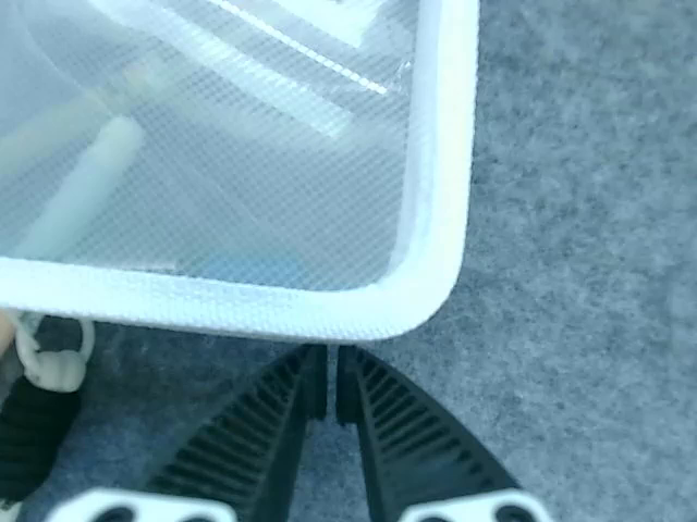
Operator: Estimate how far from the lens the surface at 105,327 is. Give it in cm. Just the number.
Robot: 13.8
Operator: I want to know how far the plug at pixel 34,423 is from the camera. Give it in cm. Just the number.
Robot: 12.3
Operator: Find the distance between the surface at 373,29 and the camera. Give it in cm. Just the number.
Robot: 14.3
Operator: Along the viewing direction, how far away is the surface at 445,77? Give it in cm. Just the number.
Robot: 10.7
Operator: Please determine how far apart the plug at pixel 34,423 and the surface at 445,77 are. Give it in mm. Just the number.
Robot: 130
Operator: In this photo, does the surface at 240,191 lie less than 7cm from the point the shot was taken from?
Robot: No
